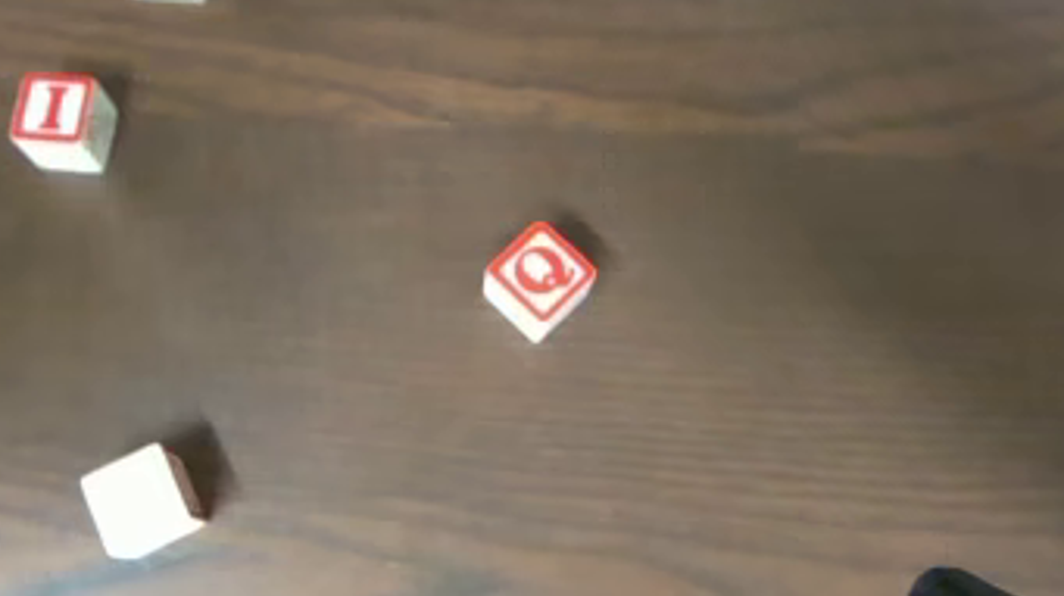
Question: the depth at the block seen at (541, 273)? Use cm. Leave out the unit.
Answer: 37

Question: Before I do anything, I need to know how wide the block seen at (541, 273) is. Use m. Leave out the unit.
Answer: 0.03

